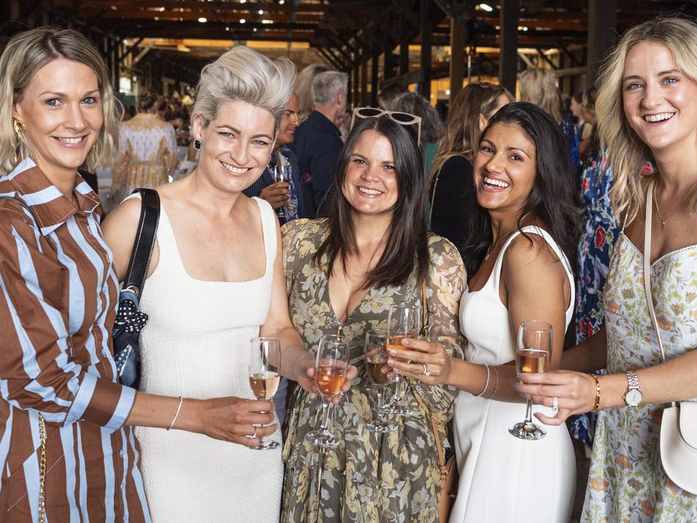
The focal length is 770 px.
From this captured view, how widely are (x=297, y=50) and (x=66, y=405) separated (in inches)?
1559

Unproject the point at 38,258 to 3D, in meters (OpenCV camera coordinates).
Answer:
(-0.61, -0.01, 1.52)

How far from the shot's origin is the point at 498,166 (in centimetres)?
226

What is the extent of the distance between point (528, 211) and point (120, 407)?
1280 millimetres

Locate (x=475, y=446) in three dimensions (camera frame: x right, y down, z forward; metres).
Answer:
(0.35, 0.51, 2.11)

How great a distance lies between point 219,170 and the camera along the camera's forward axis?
1.97 m

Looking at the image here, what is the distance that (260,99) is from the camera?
1945 mm

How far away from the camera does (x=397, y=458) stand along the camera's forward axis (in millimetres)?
2073

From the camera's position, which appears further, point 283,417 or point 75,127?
point 283,417

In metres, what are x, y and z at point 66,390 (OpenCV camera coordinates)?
(-0.57, 0.26, 1.55)

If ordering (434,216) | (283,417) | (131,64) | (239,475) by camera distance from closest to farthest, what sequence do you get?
(239,475)
(283,417)
(434,216)
(131,64)

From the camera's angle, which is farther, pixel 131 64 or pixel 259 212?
pixel 131 64

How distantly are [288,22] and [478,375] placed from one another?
23.2 metres

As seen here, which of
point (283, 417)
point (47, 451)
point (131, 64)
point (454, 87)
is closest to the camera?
point (47, 451)

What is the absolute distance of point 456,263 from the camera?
225 cm

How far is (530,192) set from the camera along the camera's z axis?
7.46 ft

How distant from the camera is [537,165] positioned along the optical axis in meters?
2.26

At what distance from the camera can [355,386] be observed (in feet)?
7.07

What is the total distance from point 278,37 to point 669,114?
27570 mm

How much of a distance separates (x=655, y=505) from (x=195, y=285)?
1.26 meters

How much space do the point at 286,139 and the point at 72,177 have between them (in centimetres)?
271

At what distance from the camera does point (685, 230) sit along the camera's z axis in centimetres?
184

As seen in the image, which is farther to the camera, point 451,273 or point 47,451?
point 451,273
